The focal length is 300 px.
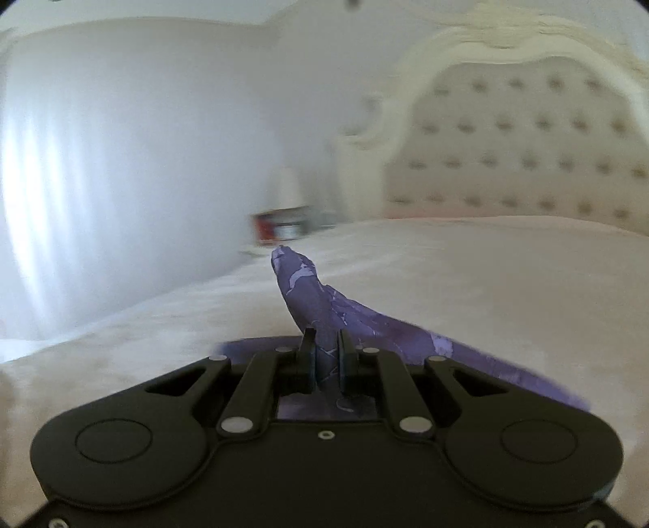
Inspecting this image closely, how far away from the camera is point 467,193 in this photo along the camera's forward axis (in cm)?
108.9

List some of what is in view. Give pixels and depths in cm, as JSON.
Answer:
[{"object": "bright white wall", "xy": [121, 142], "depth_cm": 110.8}]

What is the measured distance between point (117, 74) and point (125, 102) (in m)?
0.170

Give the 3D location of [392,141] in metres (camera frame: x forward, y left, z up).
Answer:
(1.245, -0.286, 0.565)

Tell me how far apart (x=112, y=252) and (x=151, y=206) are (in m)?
0.303

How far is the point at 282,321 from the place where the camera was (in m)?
0.663

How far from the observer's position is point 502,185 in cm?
97.2

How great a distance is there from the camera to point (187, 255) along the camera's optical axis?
147.6 cm

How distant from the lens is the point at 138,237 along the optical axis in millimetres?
1267

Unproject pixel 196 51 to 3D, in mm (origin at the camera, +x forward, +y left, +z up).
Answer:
(1237, 737, 1203)

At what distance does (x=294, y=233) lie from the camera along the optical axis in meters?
1.653

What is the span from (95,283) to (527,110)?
6.432 feet

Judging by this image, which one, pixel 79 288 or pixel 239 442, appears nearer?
pixel 239 442

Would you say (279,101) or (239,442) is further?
(279,101)

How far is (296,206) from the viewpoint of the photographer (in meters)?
1.666

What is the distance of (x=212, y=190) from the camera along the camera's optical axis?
151.0 centimetres

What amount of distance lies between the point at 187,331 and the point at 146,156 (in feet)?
3.476

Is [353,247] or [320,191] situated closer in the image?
[353,247]
